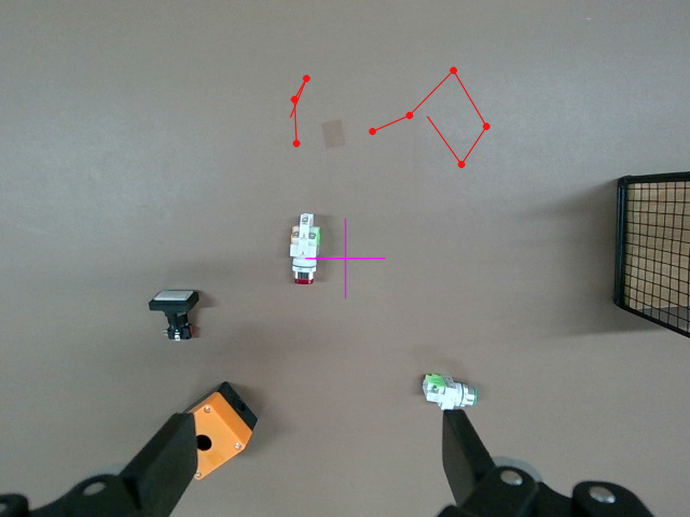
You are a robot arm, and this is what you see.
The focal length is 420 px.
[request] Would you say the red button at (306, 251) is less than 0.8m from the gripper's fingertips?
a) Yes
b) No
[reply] a
